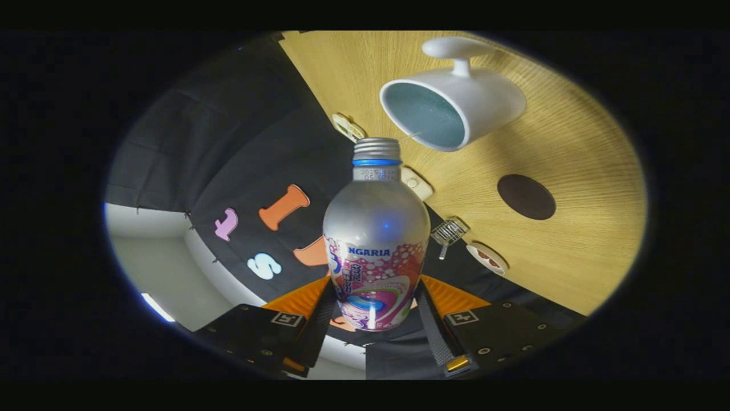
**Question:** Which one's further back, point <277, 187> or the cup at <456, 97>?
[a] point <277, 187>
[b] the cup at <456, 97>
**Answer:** a

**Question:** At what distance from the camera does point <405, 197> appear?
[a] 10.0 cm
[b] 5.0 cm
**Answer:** a

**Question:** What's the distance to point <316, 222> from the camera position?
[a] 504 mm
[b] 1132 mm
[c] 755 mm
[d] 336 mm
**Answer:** c

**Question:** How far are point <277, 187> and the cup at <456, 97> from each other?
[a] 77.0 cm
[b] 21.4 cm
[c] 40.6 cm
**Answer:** a

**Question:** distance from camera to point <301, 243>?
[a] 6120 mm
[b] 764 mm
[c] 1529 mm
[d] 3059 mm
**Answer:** b

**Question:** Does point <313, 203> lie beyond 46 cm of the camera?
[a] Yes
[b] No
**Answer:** a

